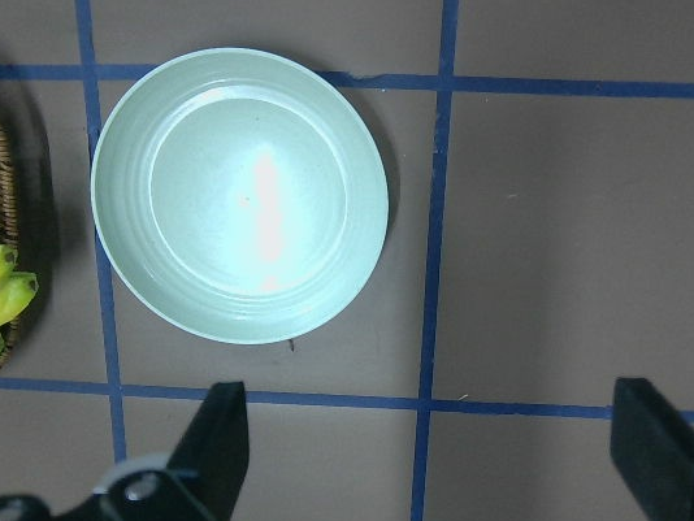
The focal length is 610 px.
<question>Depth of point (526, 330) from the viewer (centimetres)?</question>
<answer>43.9 centimetres or so.</answer>
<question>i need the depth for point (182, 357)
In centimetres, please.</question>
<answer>47.1 centimetres from the camera.</answer>
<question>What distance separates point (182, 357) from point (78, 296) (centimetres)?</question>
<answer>Estimated: 8.8 centimetres.</answer>
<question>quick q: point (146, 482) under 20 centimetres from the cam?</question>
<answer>Yes.</answer>
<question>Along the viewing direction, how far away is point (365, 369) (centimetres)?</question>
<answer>About 46.0 centimetres from the camera.</answer>
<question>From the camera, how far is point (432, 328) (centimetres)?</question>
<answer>I'd estimate 44.6 centimetres.</answer>
